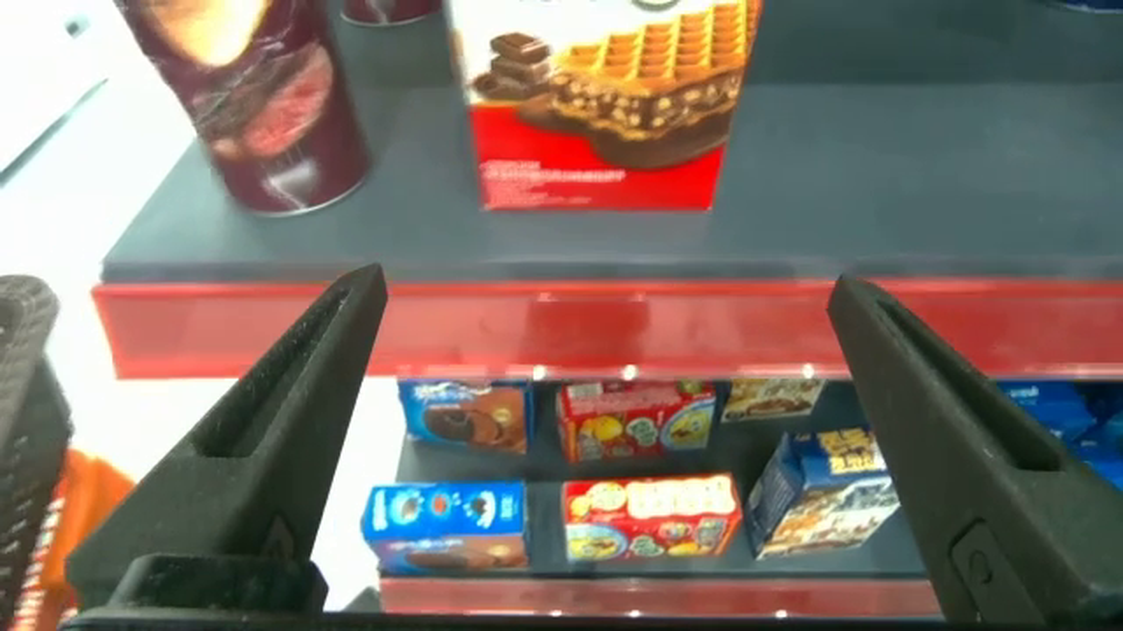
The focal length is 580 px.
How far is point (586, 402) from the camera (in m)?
0.532
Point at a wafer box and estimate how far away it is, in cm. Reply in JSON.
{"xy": [607, 106], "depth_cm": 20.7}
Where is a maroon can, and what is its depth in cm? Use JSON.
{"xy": [264, 106], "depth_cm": 21.4}
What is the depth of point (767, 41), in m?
0.341
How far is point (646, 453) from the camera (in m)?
0.581
